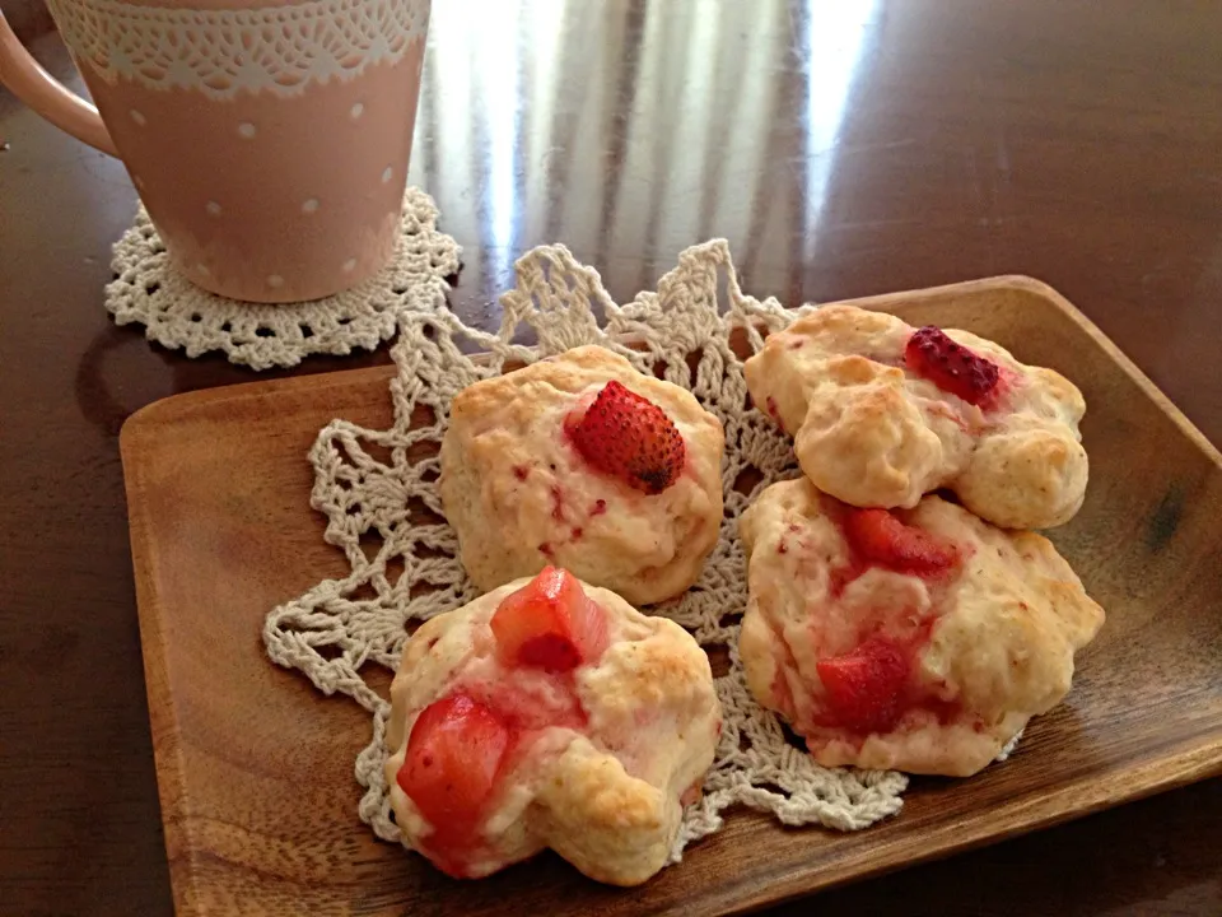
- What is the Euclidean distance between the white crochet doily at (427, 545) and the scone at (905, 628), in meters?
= 0.108
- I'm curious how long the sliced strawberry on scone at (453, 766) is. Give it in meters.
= 0.030
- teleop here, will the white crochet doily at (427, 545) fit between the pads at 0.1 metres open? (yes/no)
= No.
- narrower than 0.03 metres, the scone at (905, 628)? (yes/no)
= No.
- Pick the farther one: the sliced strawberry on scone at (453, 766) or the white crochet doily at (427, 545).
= white crochet doily
